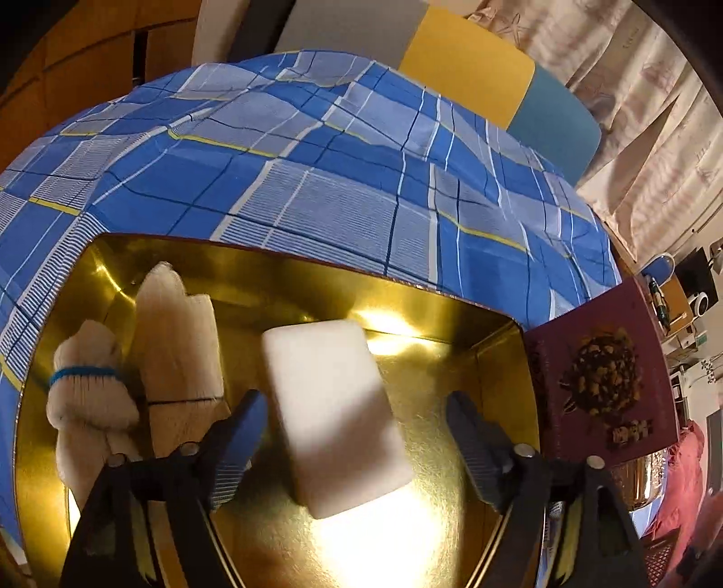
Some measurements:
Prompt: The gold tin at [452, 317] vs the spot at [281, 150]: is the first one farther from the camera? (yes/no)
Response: no

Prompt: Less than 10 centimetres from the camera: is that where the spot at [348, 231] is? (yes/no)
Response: no

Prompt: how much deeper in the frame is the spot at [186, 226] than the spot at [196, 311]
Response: Something like 6.8 centimetres.

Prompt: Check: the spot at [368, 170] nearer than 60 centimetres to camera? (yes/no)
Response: yes

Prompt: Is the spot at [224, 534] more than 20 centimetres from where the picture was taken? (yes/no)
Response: no

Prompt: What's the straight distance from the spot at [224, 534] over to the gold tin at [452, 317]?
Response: Around 18.3 centimetres, point to point.

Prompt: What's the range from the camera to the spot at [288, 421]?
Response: Maybe 11.8 centimetres.

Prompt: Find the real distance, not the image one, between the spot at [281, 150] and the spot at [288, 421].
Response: Roughly 27.2 centimetres.

